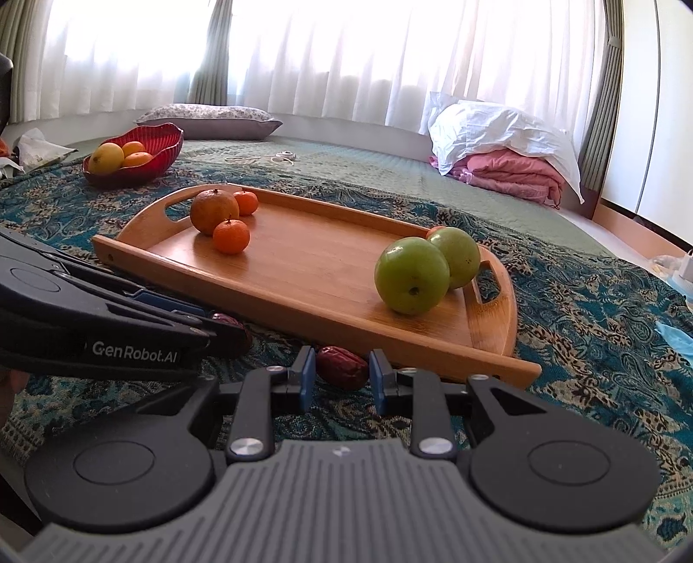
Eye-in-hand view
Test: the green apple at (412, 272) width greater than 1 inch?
Yes.

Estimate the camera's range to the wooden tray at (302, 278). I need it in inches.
10.9 inches.

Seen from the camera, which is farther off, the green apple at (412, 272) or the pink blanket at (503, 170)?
The pink blanket.

